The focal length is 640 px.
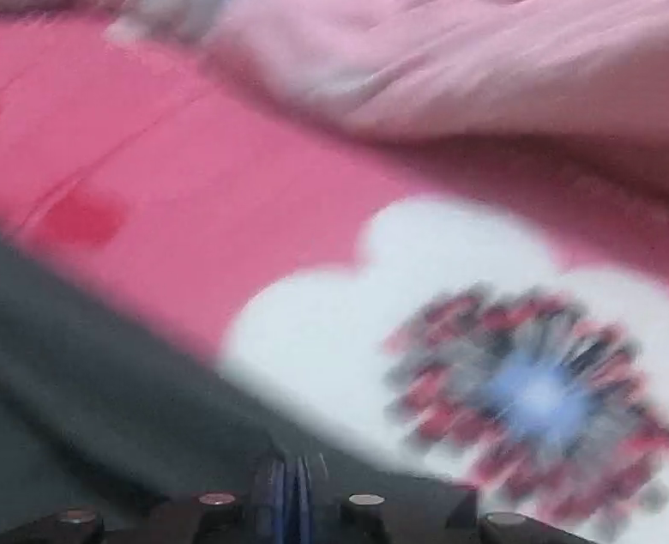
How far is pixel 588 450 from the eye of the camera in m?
0.23

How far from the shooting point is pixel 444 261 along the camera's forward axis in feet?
1.02

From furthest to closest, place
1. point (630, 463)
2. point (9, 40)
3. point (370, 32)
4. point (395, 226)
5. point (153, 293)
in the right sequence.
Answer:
point (9, 40), point (370, 32), point (395, 226), point (153, 293), point (630, 463)

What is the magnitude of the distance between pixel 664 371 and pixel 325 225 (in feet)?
0.59

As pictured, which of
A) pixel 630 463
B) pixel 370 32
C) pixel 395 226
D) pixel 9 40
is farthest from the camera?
pixel 9 40

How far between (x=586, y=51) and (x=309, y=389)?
8.24 inches

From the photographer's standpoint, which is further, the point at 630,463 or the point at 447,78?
the point at 447,78

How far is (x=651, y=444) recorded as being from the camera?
9.35 inches

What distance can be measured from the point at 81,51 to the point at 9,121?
127 millimetres

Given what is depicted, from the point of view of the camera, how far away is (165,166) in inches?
13.48

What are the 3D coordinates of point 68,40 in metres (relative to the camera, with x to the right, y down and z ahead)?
(-0.220, -0.200, 0.484)

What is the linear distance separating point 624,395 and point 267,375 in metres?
0.15

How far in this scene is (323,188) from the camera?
0.34 meters

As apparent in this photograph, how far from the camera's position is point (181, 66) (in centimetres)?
45.6

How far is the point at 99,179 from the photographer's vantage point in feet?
1.07

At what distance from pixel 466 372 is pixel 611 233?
160mm

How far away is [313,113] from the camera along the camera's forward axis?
383mm

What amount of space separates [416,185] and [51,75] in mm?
281

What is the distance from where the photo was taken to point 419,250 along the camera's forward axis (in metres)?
0.31

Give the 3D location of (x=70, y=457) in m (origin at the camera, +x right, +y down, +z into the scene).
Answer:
(-0.077, 0.054, 0.171)

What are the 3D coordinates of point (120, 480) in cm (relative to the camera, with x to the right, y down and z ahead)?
(-6.0, 5.8, 16.5)

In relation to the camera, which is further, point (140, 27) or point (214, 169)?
point (140, 27)

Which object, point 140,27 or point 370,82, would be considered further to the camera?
point 140,27
